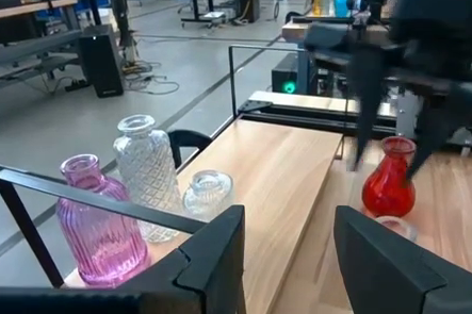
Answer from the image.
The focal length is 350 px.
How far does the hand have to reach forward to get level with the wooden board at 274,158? The wooden board at 274,158: 396 mm.
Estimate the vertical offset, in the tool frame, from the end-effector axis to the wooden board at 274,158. The TCP, moving up or down in the gripper's own frame to center on the wooden board at 274,158, needs to go 118 mm down.
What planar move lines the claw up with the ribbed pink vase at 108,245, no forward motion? The offset is 147 mm to the left and 117 mm down.
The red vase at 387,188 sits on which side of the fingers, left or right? Pretty sure it's right.
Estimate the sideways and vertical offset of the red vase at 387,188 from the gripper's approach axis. The alignment correction needed for the red vase at 387,188 in the gripper frame is 149 mm to the right and 130 mm down.
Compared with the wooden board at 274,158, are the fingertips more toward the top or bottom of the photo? The fingertips are nearer the bottom of the photo than the wooden board at 274,158.
